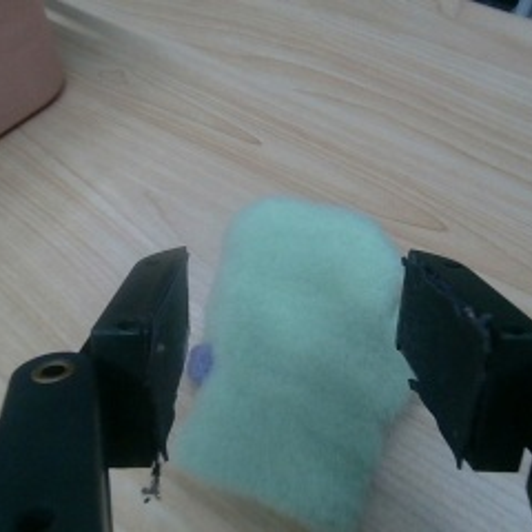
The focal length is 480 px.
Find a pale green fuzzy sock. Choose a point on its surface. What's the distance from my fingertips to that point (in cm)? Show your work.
Where the fingertips would meet: at (285, 293), depth ≈ 11.2 cm
Pale green fuzzy sock: at (304, 389), depth ≈ 15.2 cm
Ahead = object depth - fingertip depth = 15.2 - 11.2 = 4.0 cm
Right of the fingertips ≈ 0.9 cm
Down from the fingertips ≈ 3.2 cm
Straight-line distance = sqrt(ahead^2 + right^2 + down^2) = sqrt(4.0^2 + 0.9^2 + 3.2^2) = 5.2 cm
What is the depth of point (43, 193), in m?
0.228
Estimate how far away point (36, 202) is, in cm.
22.5
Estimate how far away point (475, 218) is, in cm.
21.4
